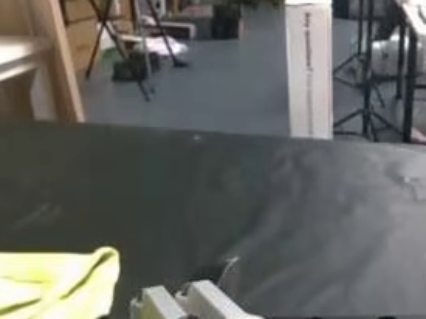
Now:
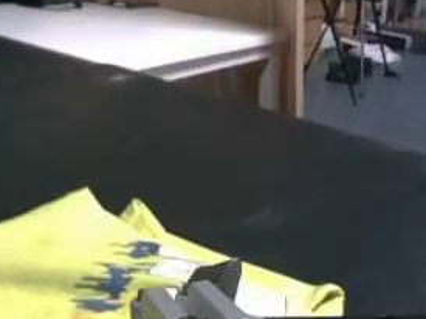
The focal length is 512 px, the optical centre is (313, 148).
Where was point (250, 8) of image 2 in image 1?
[2, 18]
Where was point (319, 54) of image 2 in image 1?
[101, 56]
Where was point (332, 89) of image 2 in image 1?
[120, 88]
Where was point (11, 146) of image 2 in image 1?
out of view
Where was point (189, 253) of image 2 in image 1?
out of view
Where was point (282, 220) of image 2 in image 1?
[60, 212]
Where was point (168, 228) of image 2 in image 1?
out of view
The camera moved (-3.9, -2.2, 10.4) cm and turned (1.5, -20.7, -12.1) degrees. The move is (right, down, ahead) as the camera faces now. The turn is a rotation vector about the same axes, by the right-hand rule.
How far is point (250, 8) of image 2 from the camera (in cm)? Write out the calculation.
Same point in image 1: (2, 18)
Lens distortion: small
Without the rotation = (2, 18) rotated by (-1.5, 20.7, 12.1) degrees = (244, 11)
Disparity in x = 244 − 250 = -6 px, too small to triangulate
Depth ≈ 174.1 cm
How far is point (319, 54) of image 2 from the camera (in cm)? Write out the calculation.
Same point in image 1: (101, 56)
Lens distortion: small
Without the rotation = (101, 56) rotated by (-1.5, 20.7, 12.1) degrees = (317, 55)
Disparity in x = 317 − 319 = -2 px, too small to triangulate
Depth ≈ 475.2 cm
